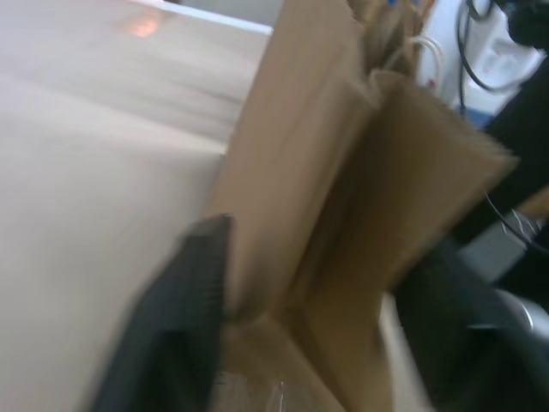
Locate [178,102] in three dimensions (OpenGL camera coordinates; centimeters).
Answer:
(-9.2, 9.8, -32.2)

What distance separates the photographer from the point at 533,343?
0.063 m

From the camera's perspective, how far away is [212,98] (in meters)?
0.346

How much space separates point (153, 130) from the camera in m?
0.274

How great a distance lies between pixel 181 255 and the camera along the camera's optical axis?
0.072m

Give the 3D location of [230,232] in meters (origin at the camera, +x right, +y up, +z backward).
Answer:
(-0.011, -0.006, -0.080)

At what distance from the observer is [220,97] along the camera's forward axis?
353 mm

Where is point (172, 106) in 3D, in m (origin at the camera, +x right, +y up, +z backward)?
(-0.094, 0.091, -0.312)

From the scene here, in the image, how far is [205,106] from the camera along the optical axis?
32.8 cm

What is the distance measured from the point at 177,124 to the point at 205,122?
0.027 m

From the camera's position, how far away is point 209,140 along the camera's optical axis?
0.285 m

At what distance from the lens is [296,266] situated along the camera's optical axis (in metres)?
0.082

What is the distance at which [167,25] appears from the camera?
0.512 meters

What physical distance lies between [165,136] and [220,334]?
233 mm
